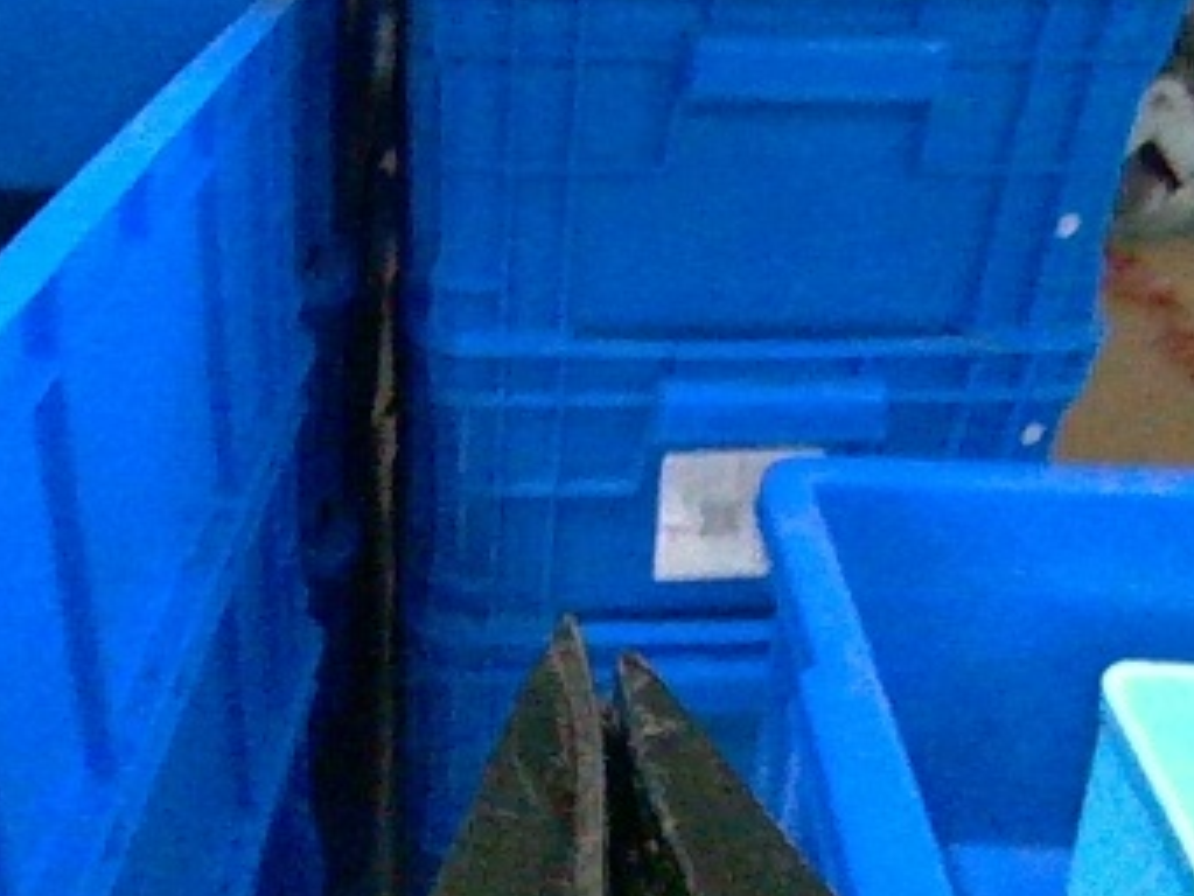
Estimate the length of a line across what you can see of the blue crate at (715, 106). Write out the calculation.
Actual size ≈ 30.7 cm
Edges: (406, 86), (1126, 134)
Apparent size = √((1126 − 406)² + (134 − 86)²) = 722 px
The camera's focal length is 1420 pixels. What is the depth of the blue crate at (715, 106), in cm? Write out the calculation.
Distance from the camera = focal length × actual size / apparent size = 1420 × 30.7 / 722 = 60.4 cm
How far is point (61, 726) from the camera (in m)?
0.341
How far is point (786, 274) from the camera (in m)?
0.614
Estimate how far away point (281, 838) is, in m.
0.623
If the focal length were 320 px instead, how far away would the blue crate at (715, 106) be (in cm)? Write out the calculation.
Distance from the camera = focal length × actual size / apparent size = 320 × 30.7 / 722 = 13.6 cm
